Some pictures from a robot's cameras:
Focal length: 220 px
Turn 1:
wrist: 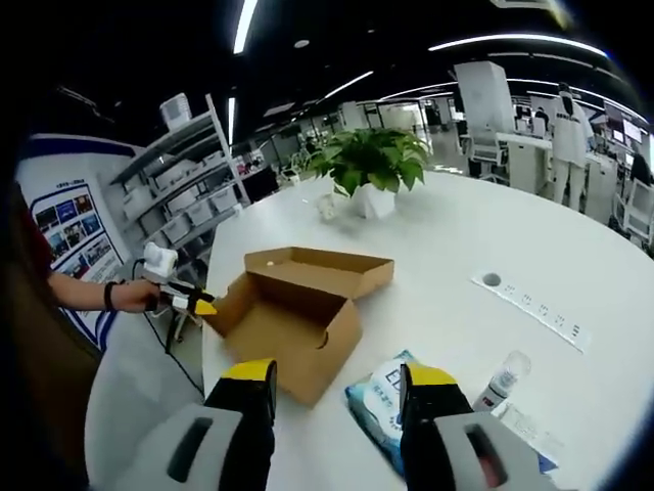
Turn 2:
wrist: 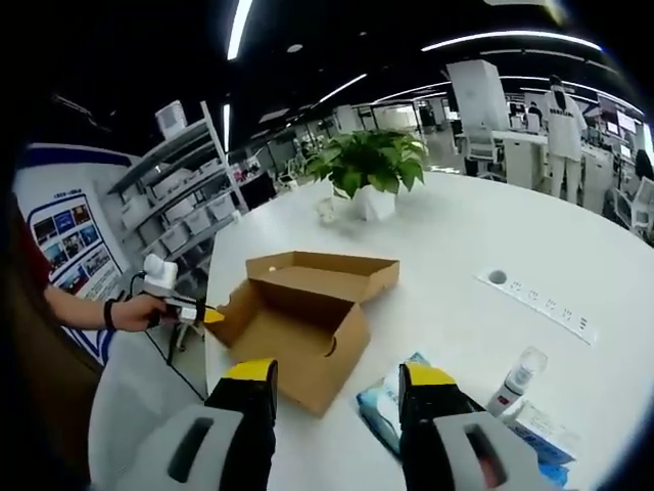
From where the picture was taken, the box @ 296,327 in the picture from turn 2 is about 16 in away.
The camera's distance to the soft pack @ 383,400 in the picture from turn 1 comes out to 8 in.
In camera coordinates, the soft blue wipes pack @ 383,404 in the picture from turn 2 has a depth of 7 in.
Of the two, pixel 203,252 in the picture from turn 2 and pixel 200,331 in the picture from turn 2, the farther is pixel 203,252 in the picture from turn 2.
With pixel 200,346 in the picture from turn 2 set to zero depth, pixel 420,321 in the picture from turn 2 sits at -49 in.
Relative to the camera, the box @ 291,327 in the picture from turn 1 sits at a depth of 16 in.
